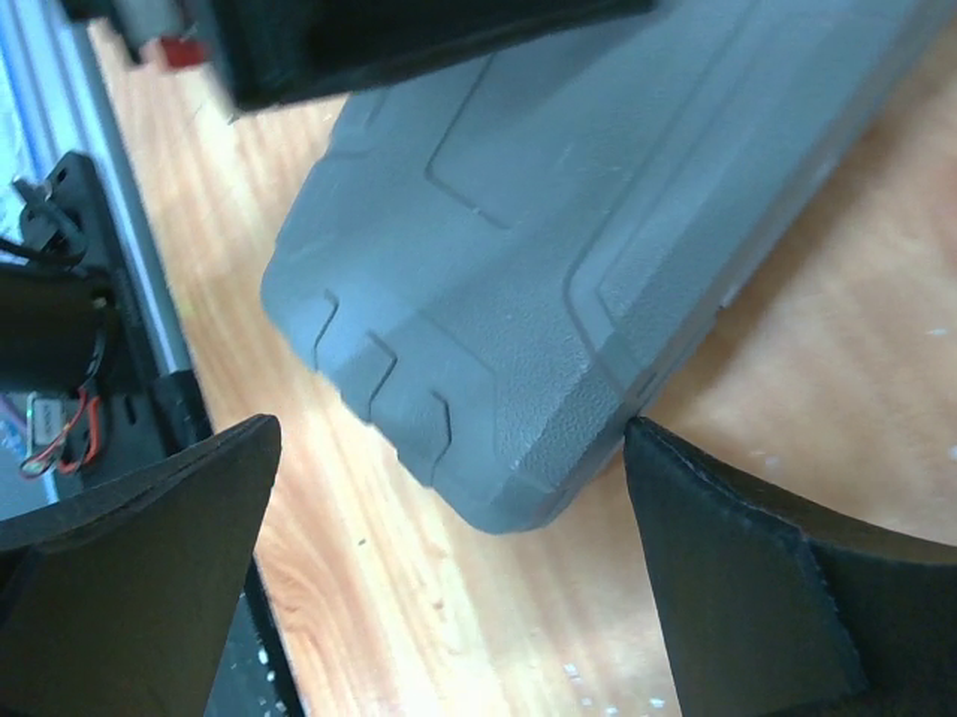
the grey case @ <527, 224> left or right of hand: right
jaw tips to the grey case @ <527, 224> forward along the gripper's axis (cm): 2.7
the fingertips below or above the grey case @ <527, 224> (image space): below
